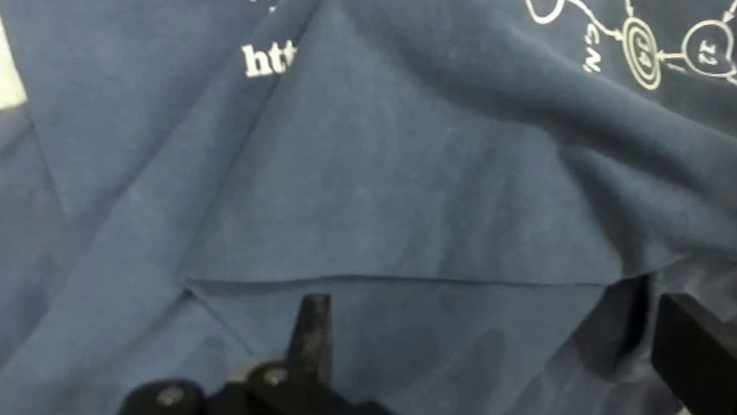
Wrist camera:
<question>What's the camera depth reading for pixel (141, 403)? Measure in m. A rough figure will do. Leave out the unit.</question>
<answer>0.10</answer>
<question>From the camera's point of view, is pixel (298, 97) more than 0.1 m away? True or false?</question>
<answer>true</answer>
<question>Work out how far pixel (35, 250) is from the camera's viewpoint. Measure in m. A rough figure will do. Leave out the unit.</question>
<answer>0.22</answer>
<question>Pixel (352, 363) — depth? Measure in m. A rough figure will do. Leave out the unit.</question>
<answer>0.20</answer>
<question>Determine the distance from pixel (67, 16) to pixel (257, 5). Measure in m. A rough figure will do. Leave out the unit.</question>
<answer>0.07</answer>
